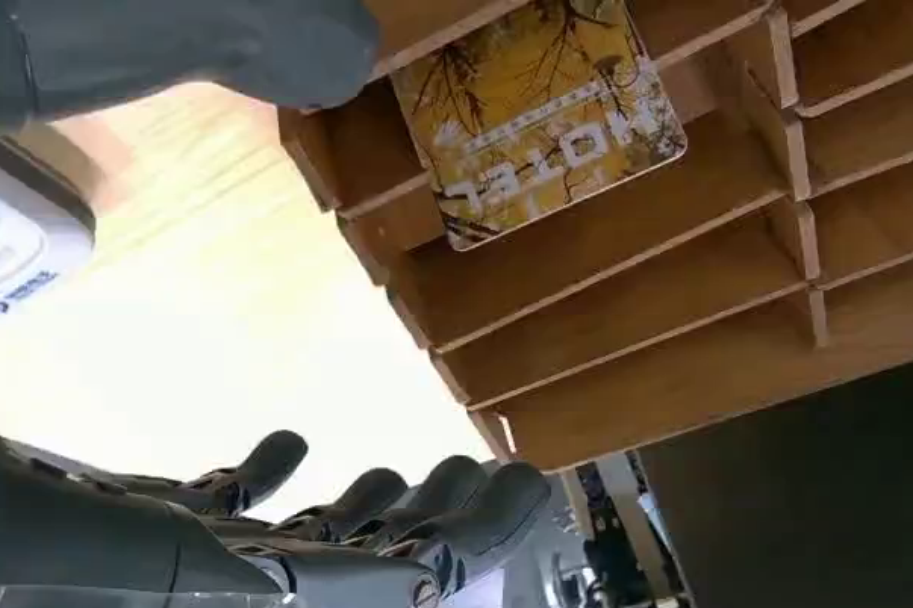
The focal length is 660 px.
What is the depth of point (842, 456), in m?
0.188
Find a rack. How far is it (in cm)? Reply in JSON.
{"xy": [709, 257], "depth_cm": 19.5}
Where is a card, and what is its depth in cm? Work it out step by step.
Location: (538, 114)
Opposite edges: (421, 161), (648, 60)
Apparent size = sqrt((648 - 421)^2 + (161 - 60)^2) = 248 px
Actual size: about 5.5 cm
Distance = focal length * actual size / apparent size = 660 * 5.5 / 248 = 14.6 cm
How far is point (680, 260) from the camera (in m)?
0.198
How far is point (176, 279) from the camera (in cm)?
31.8
